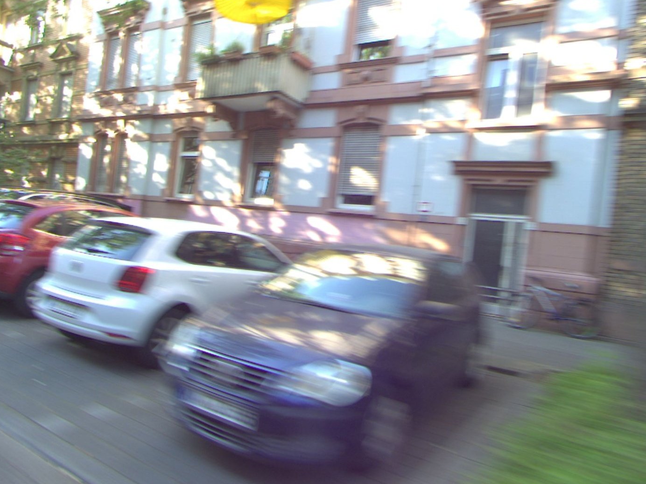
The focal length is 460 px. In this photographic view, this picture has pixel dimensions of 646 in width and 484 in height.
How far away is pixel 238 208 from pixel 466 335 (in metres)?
10.4

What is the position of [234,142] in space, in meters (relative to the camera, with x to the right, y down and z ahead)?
(-2.66, -2.88, 14.19)

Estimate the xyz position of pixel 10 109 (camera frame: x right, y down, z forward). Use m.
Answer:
(-14.39, -5.88, 22.30)

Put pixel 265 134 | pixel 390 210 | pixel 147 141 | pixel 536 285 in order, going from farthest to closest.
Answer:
pixel 147 141
pixel 265 134
pixel 390 210
pixel 536 285

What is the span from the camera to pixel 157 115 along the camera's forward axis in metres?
16.1

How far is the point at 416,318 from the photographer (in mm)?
3424

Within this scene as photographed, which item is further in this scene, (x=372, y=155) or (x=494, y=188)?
(x=372, y=155)

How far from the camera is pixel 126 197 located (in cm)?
1670

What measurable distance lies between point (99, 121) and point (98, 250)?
1536cm

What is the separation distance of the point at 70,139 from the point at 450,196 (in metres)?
15.8

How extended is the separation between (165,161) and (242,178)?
3613mm

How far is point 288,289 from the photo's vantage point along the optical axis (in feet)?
12.9

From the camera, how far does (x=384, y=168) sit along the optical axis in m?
11.2

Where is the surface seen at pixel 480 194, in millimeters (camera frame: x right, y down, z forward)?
(3501, -1006, 10027)

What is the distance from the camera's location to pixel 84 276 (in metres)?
4.57

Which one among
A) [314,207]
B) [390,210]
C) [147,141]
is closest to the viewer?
[390,210]

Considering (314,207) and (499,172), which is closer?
(499,172)

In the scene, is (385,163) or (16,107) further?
(16,107)

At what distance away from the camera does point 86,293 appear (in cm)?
456

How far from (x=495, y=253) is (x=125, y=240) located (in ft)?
24.9

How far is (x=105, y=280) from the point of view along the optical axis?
4.48 m

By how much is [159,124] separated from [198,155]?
226 centimetres

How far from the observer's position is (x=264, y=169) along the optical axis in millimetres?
15922
